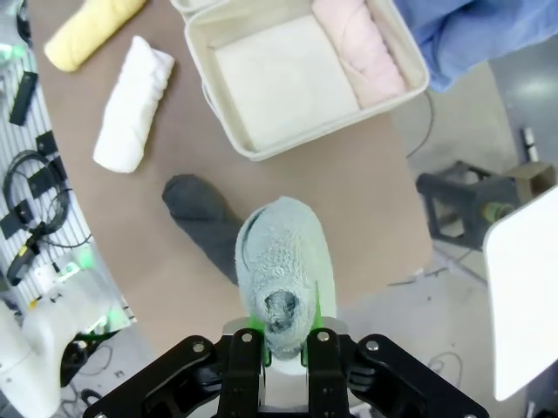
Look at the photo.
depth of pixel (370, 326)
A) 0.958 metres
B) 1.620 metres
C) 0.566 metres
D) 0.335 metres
B
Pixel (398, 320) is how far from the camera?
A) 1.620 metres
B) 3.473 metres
A
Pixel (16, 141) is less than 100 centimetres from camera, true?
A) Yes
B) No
A
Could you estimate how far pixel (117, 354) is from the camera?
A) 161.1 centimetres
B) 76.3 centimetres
A
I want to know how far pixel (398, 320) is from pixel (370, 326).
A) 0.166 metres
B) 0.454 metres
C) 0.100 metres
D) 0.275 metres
A
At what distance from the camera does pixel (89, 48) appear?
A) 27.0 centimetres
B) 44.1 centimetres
B
